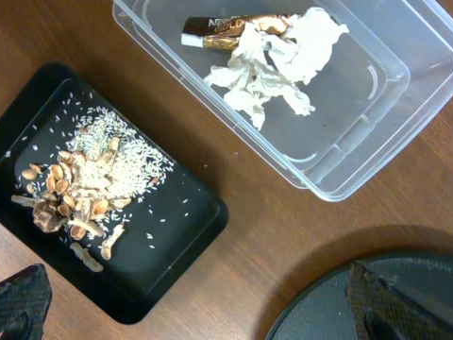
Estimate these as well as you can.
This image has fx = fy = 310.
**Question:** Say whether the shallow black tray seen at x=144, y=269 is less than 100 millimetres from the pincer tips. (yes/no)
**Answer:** No

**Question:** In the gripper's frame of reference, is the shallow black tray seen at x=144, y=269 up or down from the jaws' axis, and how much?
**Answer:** Down by 205 millimetres

